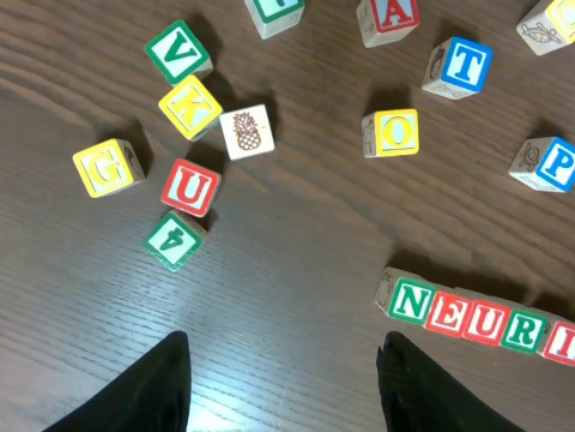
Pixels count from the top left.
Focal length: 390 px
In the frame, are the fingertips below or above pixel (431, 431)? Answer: above
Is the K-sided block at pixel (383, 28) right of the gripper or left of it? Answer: right
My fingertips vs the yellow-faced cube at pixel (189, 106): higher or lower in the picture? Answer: lower
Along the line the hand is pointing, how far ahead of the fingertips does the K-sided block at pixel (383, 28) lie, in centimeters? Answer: 20.8 centimeters
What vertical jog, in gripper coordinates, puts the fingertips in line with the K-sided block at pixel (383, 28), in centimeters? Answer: up 7.1 centimeters
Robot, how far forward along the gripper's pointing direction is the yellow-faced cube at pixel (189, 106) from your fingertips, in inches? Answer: 7.1 inches
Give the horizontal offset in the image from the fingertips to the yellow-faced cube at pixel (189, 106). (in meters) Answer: left 0.058 meters
